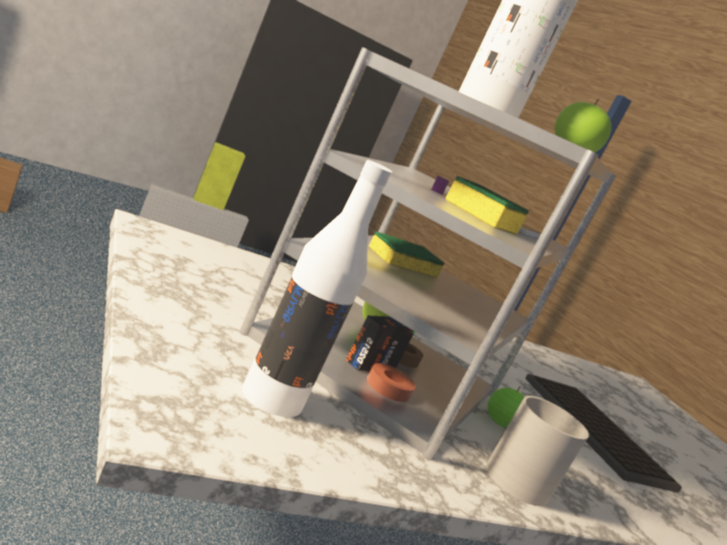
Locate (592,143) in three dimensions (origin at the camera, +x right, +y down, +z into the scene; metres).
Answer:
(0.317, -0.179, 0.929)

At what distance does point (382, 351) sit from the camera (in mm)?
955

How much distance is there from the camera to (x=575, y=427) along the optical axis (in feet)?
2.854

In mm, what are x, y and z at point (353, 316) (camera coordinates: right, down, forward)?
(-18, 75, 1144)

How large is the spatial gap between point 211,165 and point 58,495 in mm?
1569

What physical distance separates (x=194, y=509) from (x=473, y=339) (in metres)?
1.209

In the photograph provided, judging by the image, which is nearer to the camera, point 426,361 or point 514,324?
point 514,324

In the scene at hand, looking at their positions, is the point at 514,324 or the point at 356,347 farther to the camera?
the point at 514,324

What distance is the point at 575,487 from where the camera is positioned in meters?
0.940

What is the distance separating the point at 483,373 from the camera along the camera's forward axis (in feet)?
4.012

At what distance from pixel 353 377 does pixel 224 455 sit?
0.291 meters

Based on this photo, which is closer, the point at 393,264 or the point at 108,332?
the point at 108,332

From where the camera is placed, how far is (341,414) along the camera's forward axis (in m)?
0.833

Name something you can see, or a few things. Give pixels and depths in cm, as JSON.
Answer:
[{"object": "keyboard", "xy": [606, 436], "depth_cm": 114.5}, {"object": "sponge", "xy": [406, 254], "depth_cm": 102.4}, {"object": "mug", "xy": [536, 450], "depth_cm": 81.7}]

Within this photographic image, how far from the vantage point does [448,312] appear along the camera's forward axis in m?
0.913

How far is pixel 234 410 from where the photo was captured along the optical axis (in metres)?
0.734

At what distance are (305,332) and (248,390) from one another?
10.3cm

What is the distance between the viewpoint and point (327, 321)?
0.734 metres
